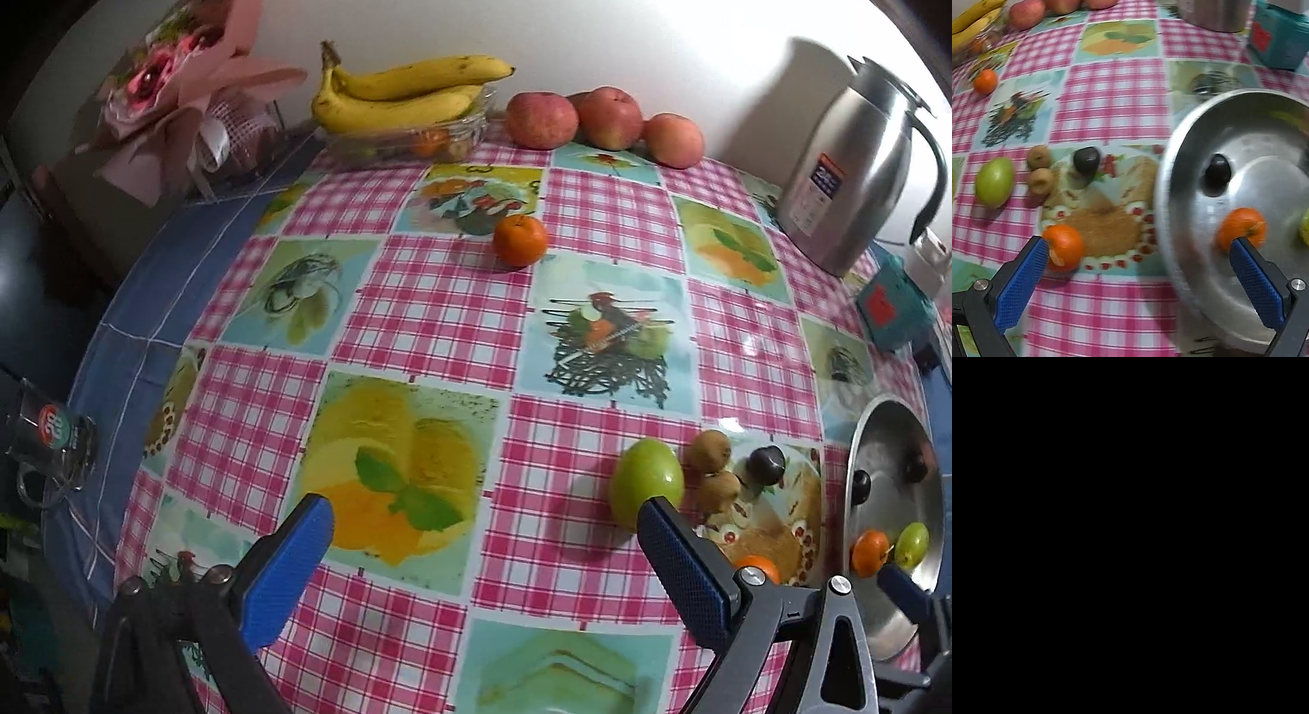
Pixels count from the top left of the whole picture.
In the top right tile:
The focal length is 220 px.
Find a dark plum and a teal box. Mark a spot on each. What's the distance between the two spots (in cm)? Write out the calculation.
Dark plum: at (1087, 159), depth ≈ 17.9 cm
Teal box: at (1282, 34), depth ≈ 18.3 cm
Offset in the image plane ≈ 27.1 cm
Depth offset = 18.3 - 17.9 = 0.4 cm
Distance = sqrt(offset in the image plane^2 + depth offset^2) = sqrt(27.1^2 + 0.4^2) = 27.1 cm
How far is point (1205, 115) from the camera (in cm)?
17.4
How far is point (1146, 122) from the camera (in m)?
0.21
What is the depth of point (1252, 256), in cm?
8.6
